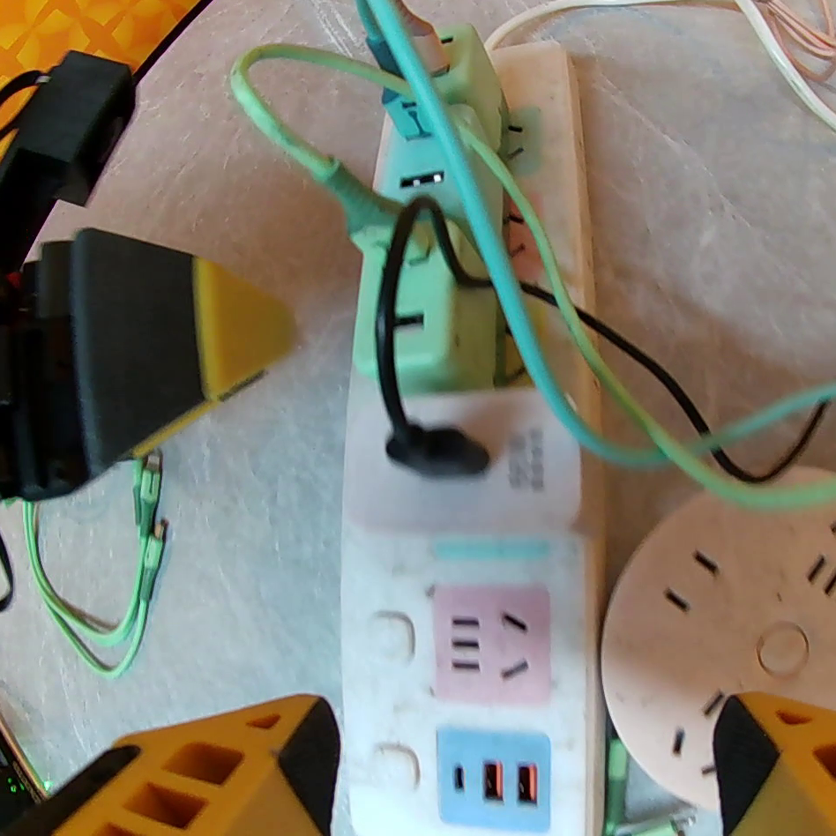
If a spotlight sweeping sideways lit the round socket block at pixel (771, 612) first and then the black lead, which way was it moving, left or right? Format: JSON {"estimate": "left"}
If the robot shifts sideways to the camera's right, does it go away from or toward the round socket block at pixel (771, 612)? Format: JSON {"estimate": "toward"}
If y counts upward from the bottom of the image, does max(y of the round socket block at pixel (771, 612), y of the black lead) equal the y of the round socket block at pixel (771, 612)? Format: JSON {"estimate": "no"}
